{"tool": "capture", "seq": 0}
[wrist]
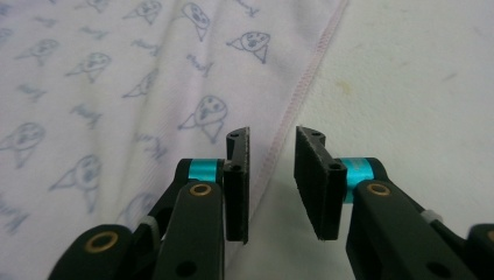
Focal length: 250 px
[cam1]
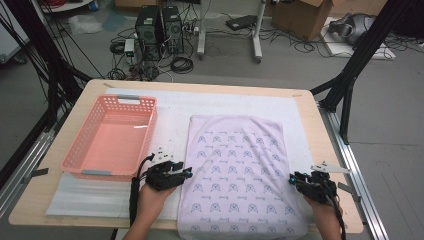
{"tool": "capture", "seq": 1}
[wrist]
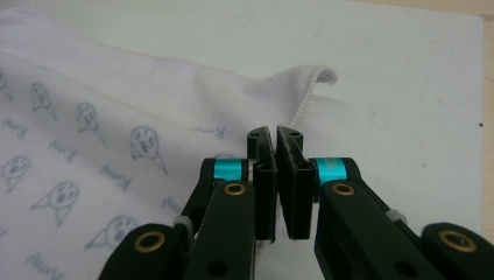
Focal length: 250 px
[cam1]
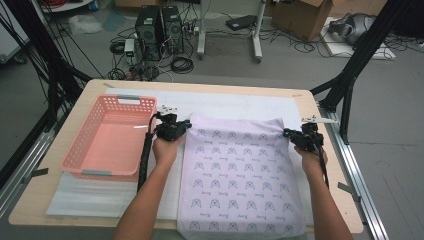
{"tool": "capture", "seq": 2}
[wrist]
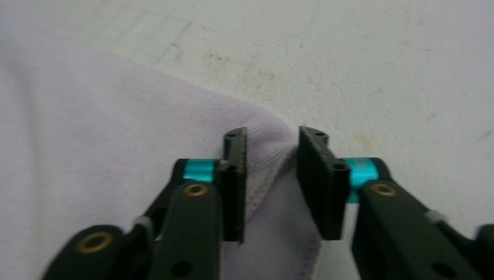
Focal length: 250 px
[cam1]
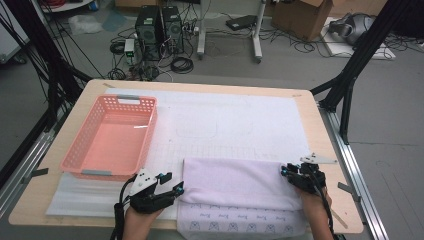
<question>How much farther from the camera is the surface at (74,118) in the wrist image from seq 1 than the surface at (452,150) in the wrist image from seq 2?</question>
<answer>63 mm.</answer>
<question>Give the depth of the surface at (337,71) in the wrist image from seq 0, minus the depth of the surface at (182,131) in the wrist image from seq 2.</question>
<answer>25 mm.</answer>
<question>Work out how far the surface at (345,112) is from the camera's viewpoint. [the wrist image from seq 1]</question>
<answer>175 mm.</answer>
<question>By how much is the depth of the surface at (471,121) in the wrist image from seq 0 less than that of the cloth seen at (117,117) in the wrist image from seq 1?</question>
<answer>46 mm.</answer>
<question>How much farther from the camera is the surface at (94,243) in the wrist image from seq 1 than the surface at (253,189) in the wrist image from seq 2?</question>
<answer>35 mm.</answer>
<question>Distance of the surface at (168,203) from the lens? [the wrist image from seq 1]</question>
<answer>143 mm.</answer>
